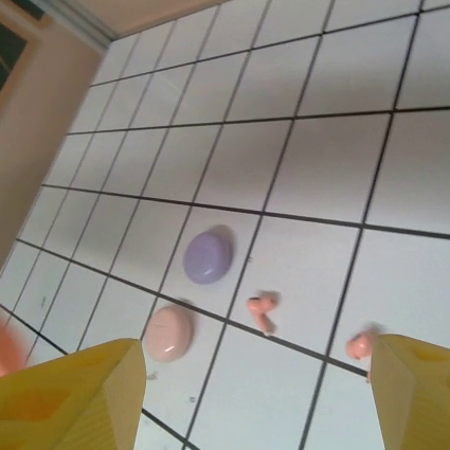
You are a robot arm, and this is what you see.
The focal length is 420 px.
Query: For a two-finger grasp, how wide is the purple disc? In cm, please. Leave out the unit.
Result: 4.7
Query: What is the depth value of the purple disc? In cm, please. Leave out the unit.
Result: 37.6
